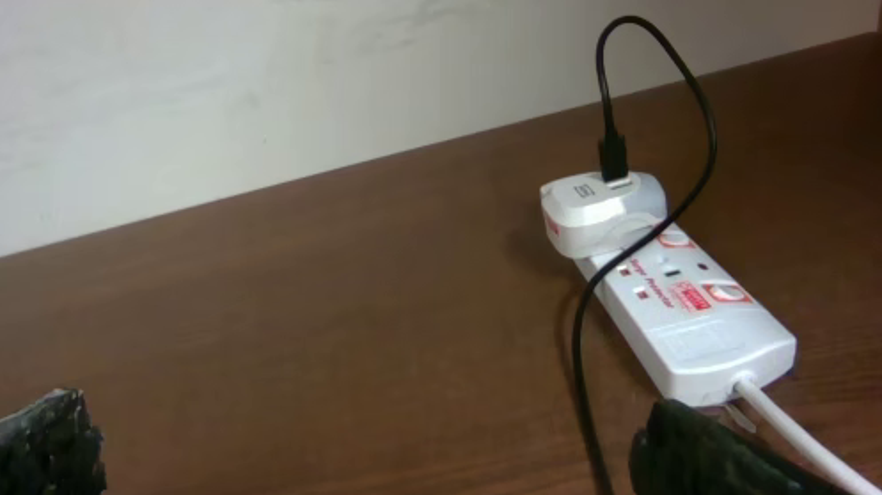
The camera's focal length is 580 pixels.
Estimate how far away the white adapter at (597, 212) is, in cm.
34.0
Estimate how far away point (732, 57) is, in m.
0.618
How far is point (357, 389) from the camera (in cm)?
34.3
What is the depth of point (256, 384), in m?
0.367
